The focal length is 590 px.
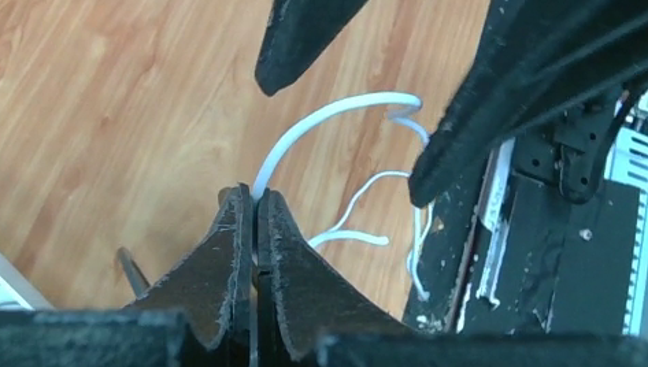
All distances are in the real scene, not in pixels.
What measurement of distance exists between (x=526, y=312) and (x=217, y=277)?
408 mm

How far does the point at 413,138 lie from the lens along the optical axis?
48.3 cm

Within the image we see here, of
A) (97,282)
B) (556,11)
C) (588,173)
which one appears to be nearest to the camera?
(556,11)

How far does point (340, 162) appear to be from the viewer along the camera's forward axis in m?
0.466

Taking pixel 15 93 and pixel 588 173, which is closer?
pixel 15 93

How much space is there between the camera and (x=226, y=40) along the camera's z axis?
1.561 ft

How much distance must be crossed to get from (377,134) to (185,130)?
0.497 ft

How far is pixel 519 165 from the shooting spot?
0.482 metres

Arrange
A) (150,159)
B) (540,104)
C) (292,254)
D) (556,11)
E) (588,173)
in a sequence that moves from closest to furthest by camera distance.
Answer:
(292,254)
(556,11)
(540,104)
(150,159)
(588,173)

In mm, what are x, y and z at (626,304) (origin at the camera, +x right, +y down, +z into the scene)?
(222, 88, 471)

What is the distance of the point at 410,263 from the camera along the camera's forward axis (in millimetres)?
456

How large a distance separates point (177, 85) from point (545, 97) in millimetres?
346

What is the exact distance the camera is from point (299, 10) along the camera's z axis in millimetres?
160

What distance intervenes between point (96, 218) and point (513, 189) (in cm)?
32.0

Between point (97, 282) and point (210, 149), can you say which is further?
point (210, 149)

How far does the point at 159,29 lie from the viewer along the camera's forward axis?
0.468 metres

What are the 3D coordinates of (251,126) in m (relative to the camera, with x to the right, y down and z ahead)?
(-0.058, -0.045, 0.460)

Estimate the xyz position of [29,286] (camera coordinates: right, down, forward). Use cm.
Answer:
(-19.2, 6.8, 37.3)

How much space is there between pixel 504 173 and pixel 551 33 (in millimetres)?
373

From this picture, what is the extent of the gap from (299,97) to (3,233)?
0.244 m

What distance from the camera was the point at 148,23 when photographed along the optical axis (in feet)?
1.535

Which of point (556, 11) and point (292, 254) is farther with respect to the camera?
point (556, 11)

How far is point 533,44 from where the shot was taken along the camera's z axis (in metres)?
0.129
